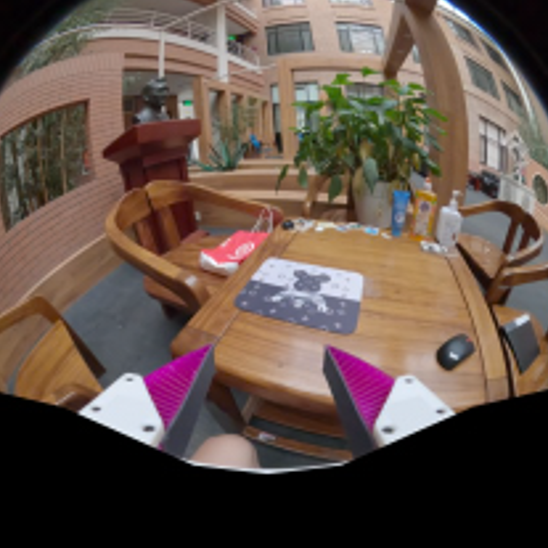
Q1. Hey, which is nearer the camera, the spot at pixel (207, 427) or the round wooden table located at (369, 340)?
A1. the round wooden table located at (369, 340)

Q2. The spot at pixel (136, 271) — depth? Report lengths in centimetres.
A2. 172.7 centimetres

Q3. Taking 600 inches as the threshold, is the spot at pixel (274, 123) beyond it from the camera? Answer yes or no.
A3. no

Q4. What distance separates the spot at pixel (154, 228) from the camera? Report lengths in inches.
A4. 49.7 inches

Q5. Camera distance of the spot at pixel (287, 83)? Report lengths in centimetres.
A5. 358.5 centimetres

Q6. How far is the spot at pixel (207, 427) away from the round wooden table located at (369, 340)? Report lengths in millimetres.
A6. 724 millimetres

